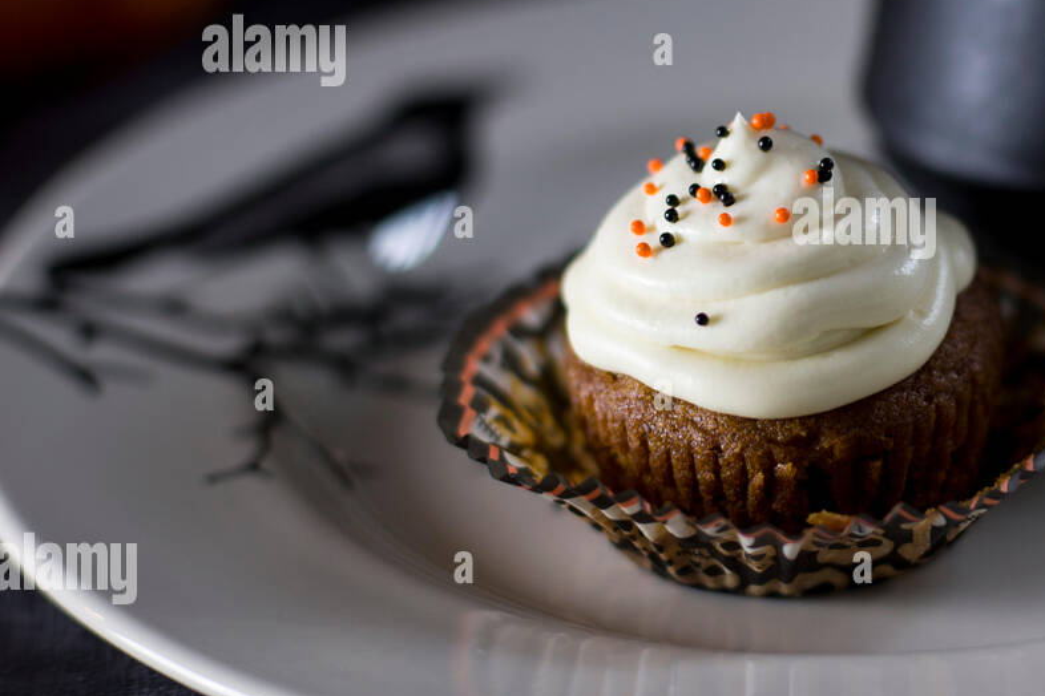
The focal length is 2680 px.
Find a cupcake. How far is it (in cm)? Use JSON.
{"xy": [782, 335], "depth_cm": 38.0}
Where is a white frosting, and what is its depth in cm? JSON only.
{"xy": [766, 282], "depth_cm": 38.0}
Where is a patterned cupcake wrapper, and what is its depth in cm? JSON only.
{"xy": [719, 551], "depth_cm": 38.5}
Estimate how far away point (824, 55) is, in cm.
54.8
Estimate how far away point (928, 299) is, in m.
0.394
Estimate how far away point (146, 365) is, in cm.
44.5
